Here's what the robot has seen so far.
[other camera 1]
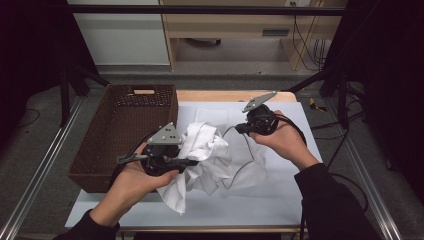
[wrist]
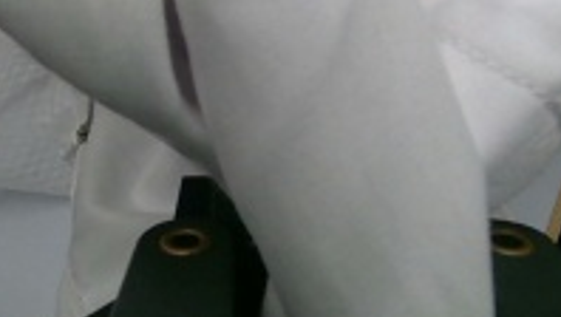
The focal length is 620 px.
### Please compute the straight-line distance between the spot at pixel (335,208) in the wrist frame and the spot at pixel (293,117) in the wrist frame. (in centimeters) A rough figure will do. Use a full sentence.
The actual distance between the spot at pixel (335,208) in the wrist frame and the spot at pixel (293,117) in the wrist frame is close to 1cm.

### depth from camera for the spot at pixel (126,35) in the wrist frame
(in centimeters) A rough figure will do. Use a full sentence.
The distance between the lens and the spot at pixel (126,35) in the wrist frame is 7cm.

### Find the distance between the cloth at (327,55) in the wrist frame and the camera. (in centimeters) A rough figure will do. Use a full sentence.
From the lens, the cloth at (327,55) in the wrist frame is about 6cm away.

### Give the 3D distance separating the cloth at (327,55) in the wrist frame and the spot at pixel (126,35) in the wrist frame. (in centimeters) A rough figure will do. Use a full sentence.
The 3D distance between the cloth at (327,55) in the wrist frame and the spot at pixel (126,35) in the wrist frame comes to 2cm.

